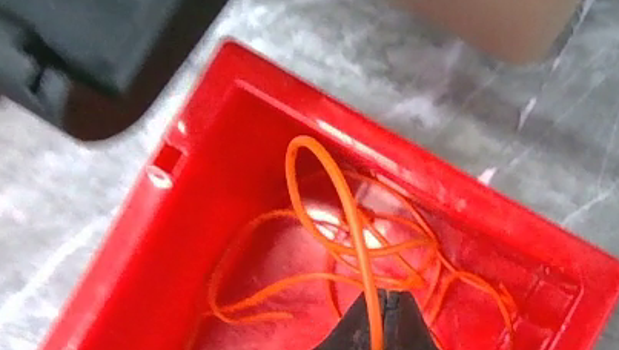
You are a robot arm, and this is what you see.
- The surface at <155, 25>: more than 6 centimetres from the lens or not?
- Yes.
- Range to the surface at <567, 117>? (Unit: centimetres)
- Around 23.2 centimetres.
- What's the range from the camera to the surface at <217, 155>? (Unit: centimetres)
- Around 18.8 centimetres.
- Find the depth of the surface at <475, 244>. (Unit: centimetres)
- Around 22.7 centimetres.
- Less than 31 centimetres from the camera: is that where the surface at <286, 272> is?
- Yes.
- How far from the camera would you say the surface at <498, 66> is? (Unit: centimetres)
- Around 24.0 centimetres.
